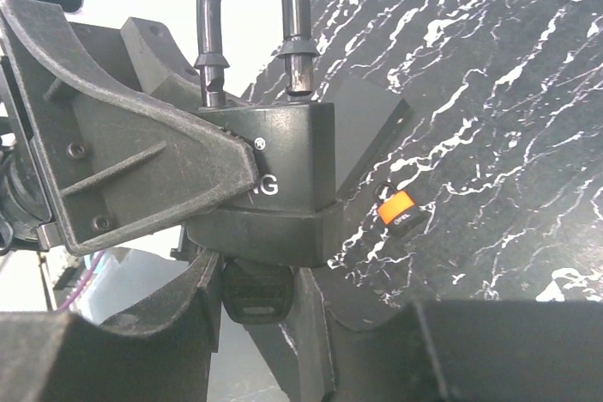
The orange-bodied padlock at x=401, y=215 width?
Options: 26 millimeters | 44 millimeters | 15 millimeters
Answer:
44 millimeters
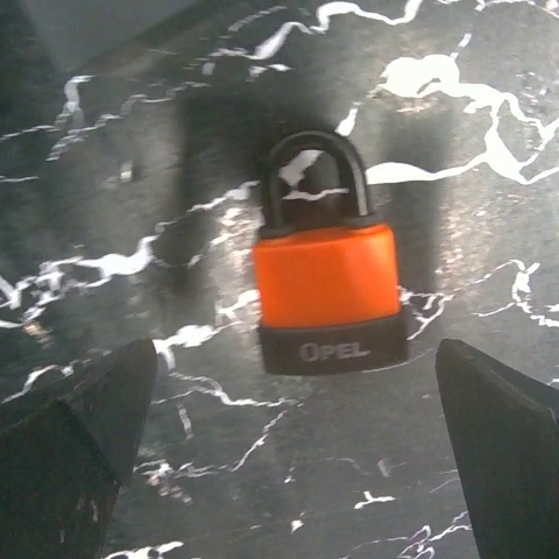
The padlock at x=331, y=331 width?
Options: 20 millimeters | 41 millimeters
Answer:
41 millimeters
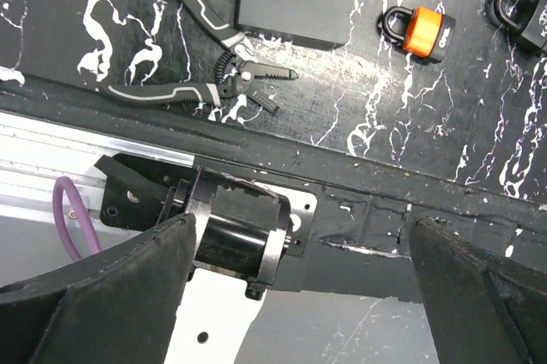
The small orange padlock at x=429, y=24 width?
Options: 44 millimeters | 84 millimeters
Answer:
44 millimeters
